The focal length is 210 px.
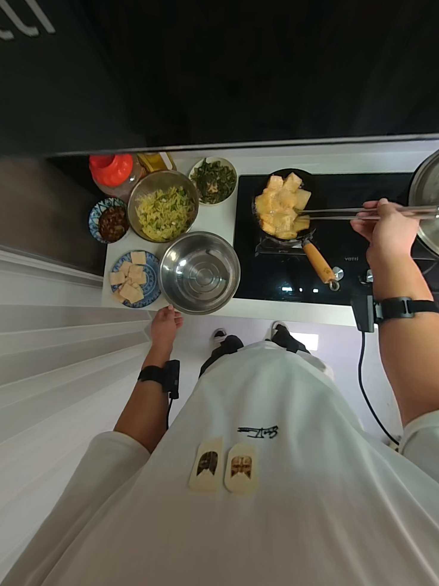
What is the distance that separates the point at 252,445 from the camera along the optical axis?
243 millimetres

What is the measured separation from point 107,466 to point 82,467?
36mm

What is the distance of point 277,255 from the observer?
716 mm

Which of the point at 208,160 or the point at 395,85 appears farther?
the point at 208,160

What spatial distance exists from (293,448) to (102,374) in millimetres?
1193

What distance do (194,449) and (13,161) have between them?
110.4 cm

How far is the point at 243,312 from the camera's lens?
0.99 metres

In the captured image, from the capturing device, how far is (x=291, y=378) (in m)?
0.37

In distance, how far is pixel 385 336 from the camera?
374 millimetres

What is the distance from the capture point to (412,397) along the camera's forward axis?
0.32 metres

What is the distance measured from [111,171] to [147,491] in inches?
31.47

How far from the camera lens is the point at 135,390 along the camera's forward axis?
0.48m

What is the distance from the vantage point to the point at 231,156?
858 mm

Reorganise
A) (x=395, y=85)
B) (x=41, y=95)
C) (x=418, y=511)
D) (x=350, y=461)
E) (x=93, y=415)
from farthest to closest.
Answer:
1. (x=93, y=415)
2. (x=41, y=95)
3. (x=395, y=85)
4. (x=350, y=461)
5. (x=418, y=511)

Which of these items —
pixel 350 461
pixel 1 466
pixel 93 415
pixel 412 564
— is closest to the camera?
pixel 412 564

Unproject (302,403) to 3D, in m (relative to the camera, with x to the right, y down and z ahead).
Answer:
(0.119, 0.159, 0.299)

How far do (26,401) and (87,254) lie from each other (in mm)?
699

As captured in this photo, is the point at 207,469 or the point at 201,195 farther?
the point at 201,195

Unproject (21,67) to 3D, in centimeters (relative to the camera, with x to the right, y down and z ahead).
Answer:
(-29.3, -33.3, 30.9)

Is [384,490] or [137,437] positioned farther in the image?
[137,437]

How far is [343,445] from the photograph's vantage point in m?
0.22

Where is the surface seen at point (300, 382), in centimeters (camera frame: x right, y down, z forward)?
(14.0, 15.6, 36.2)

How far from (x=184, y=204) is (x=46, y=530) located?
798mm
